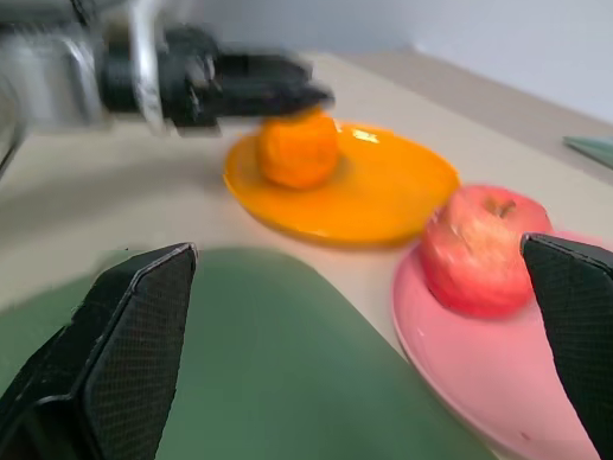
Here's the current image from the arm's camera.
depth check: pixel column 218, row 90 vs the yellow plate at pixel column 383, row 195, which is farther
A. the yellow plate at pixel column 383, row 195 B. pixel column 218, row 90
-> A. the yellow plate at pixel column 383, row 195
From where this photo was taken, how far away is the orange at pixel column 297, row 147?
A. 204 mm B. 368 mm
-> B. 368 mm
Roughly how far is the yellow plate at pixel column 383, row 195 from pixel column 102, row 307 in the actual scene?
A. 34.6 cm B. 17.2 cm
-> A. 34.6 cm
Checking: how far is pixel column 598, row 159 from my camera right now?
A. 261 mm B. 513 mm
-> B. 513 mm
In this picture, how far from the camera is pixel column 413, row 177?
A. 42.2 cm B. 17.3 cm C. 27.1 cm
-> A. 42.2 cm
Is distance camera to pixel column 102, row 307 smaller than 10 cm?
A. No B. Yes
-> B. Yes
